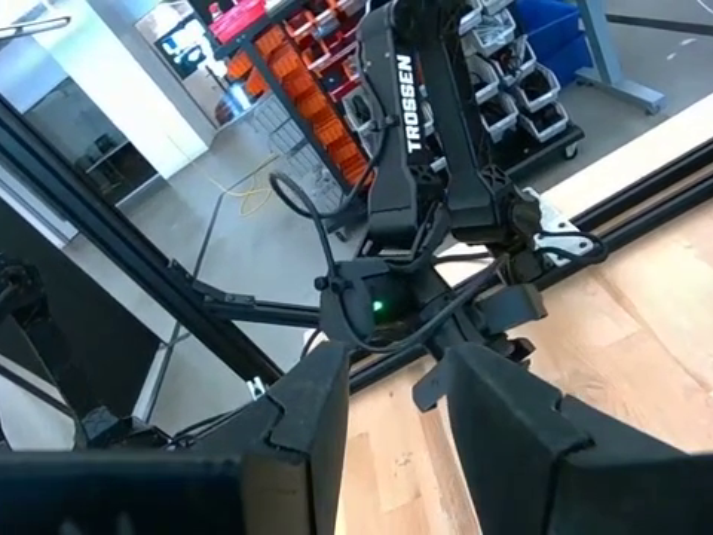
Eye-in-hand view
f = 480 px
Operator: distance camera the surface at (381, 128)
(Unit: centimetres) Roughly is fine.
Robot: ~46 cm
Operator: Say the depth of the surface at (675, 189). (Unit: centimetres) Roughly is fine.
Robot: ~61 cm
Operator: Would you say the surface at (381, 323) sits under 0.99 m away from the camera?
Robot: yep
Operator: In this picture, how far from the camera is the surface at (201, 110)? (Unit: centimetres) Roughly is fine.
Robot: ~514 cm
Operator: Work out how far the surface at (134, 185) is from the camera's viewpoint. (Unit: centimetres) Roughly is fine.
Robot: ~527 cm
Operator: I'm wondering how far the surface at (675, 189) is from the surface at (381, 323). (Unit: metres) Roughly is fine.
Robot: ~0.45 m
